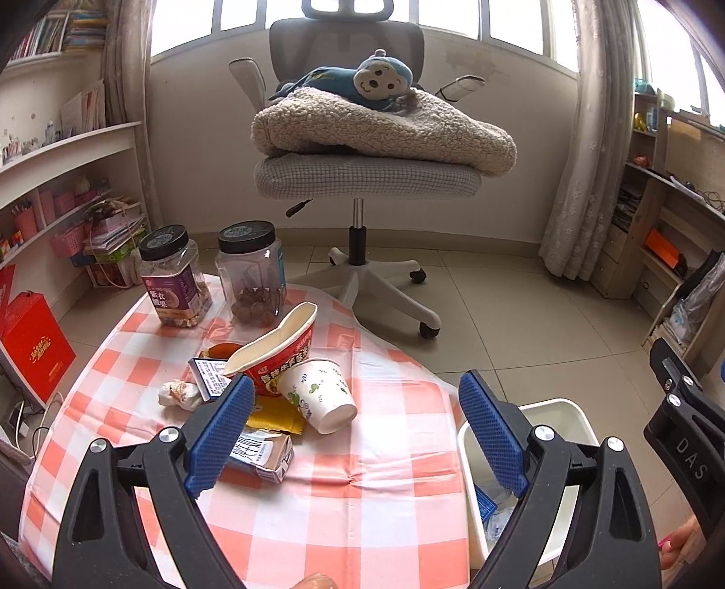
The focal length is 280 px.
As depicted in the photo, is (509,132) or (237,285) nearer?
(237,285)

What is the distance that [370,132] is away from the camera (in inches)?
17.25

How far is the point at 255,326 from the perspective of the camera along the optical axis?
45.5 cm

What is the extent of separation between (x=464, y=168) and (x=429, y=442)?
49.9cm

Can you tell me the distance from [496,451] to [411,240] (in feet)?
4.30

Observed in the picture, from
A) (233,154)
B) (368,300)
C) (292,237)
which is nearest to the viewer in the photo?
(368,300)

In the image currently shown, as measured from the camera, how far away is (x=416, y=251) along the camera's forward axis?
1333 millimetres

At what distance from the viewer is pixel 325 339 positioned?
1.434ft

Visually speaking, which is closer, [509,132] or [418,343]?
[418,343]

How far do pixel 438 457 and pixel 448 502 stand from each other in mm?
60

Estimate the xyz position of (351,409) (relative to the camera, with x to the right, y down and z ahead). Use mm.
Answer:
(-12, 129, 301)

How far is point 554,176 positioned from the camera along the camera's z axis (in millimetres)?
1120

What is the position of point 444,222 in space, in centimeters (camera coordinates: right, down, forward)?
(39.7, -34.9, 129.8)

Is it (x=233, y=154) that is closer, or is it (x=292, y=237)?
(x=233, y=154)

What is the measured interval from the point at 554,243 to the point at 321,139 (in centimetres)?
118.6

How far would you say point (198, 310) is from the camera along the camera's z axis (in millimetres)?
451

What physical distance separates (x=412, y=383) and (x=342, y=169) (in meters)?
0.36

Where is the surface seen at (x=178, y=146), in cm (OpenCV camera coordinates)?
(-86.0, -70.7, 98.8)

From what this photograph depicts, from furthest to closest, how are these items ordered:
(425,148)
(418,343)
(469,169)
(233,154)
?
(233,154)
(418,343)
(469,169)
(425,148)

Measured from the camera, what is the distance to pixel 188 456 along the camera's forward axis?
0.06 meters

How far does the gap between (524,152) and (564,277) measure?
670mm

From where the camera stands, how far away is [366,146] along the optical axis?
45.8 cm

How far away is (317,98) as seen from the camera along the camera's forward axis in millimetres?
428
